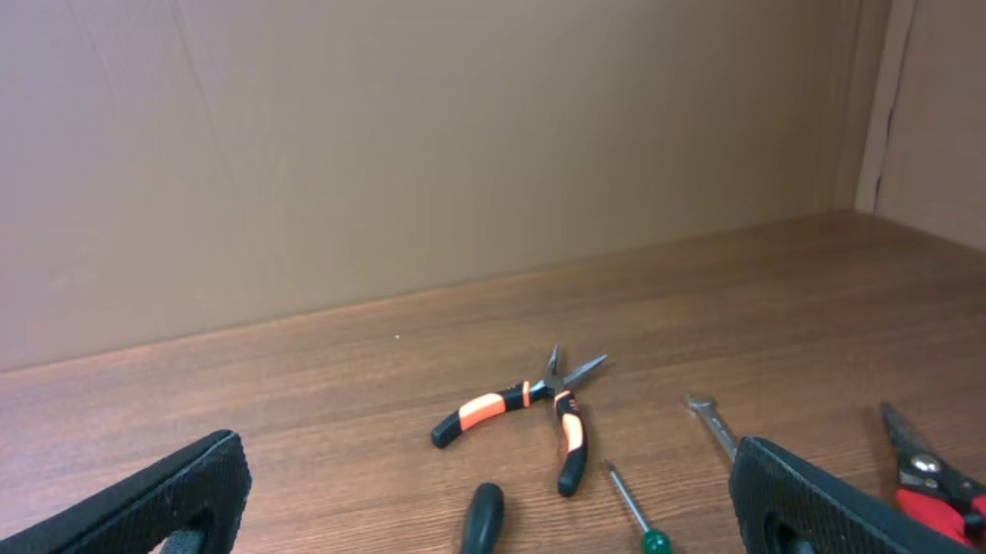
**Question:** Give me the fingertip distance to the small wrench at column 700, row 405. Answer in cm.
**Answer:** 32.2

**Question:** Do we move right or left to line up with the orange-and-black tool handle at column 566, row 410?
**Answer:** right

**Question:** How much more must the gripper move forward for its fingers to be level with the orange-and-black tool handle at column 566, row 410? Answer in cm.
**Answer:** 22.3

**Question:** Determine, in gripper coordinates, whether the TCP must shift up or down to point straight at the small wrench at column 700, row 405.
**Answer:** down

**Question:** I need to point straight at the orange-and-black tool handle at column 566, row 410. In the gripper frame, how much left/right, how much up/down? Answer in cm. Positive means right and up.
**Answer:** (5.6, -17.3)

